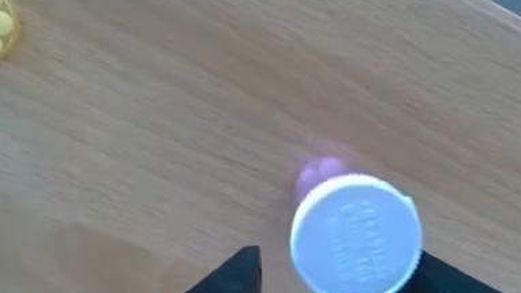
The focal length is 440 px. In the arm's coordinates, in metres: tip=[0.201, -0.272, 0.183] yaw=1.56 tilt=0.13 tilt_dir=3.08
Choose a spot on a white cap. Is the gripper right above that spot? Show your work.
White cap: pixel (358, 229)
Going straight down, the gripper lands at: (335, 262)
Offset right in the image ~ 0.002 m
Offset up in the image ~ 0.015 m
Image right, in the arm's axes = (cos(yaw), sin(yaw)) = (cos(1.56), sin(1.56)) = (0.011, 1.000)
Image up, in the arm's axes = (-sin(yaw), cos(yaw)) = (-1.000, 0.011)
Move = offset right * image right + offset up * image up = 0.002 * (0.011, 1.000) + 0.015 * (-1.000, 0.011) = (-0.015, 0.002) m
Target = tip + move = (0.201, -0.272) + (-0.015, 0.002) = (0.186, -0.270) m
Length of the move = sqrt((-0.015)**2 + 0.002**2) = 0.015 m
Lined up (within 0.02 m)? 0.015 < 0.02, so yes
